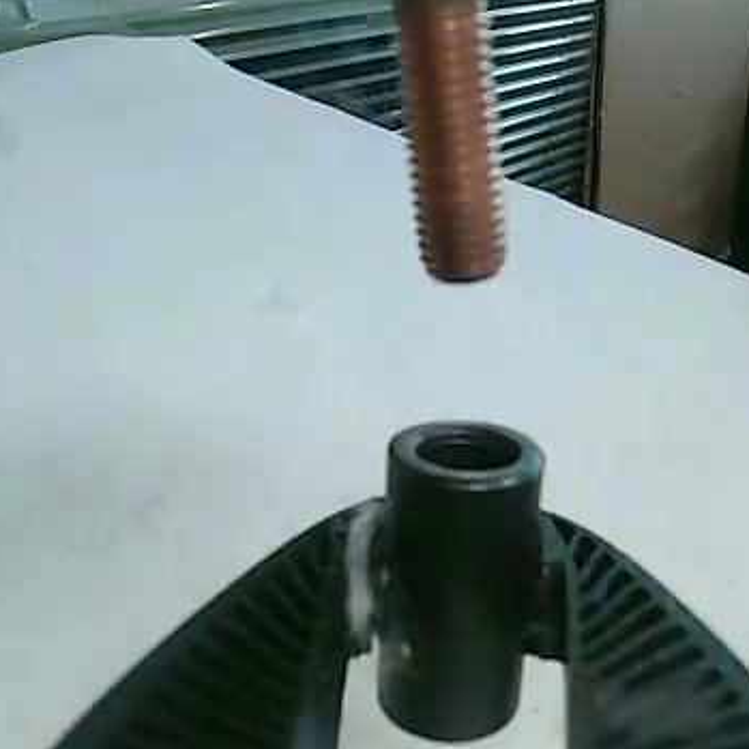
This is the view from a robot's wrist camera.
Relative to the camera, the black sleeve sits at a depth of 5 in.
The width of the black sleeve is 1 in.
